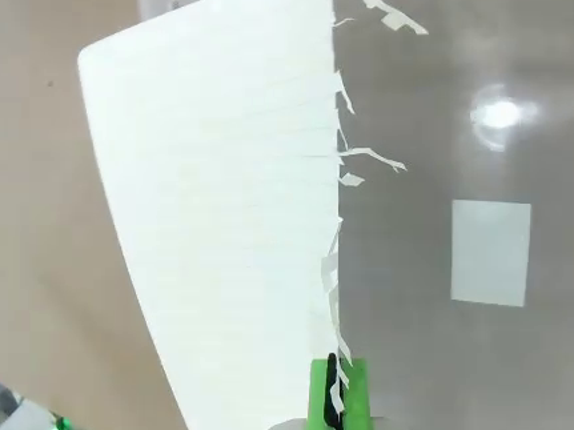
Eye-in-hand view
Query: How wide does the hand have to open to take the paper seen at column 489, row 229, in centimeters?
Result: 3.5
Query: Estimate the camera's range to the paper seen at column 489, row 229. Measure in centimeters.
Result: 21.0
